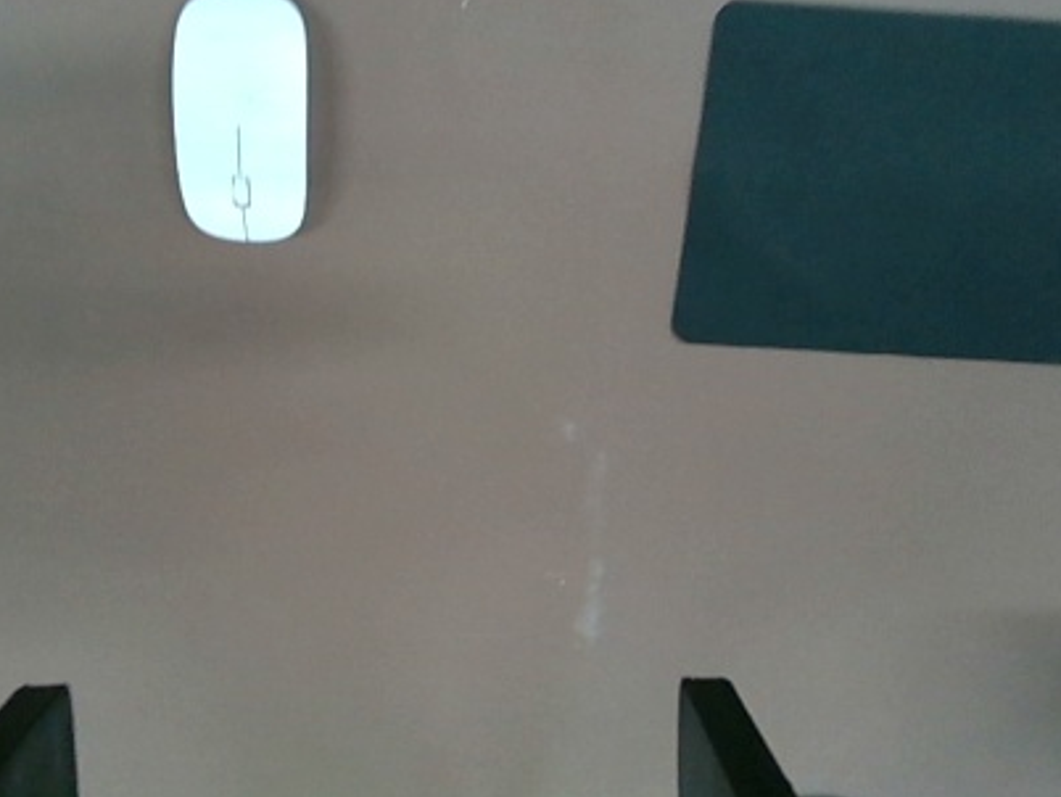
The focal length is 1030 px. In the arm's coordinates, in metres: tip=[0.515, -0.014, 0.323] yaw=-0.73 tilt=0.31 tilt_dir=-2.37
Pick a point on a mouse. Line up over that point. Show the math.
Mouse: at (241, 38)
Where the gripper would land: (436, 172)
Error right in the picture: about -0.081 m
Error up in the picture: about 0.064 m
Picture right, in the arm's axes = (cos(yaw), sin(yaw)) = (cos(-0.73), sin(-0.73)) = (0.745, -0.667)
Picture up, in the arm's axes = (-sin(yaw), cos(yaw)) = (0.667, 0.745)
Move = error right * picture right + error up * picture up = -0.081 * (0.745, -0.667) + 0.064 * (0.667, 0.745) = (-0.018, 0.102) m
Goal = tip + move = (0.515, -0.014) + (-0.018, 0.102) = (0.497, 0.088) m
Distance to move = sqrt((-0.018)^2 + 0.102^2) = 0.104 m
Already lined up (within 0.02 m)? 0.104 >= 0.02, so no
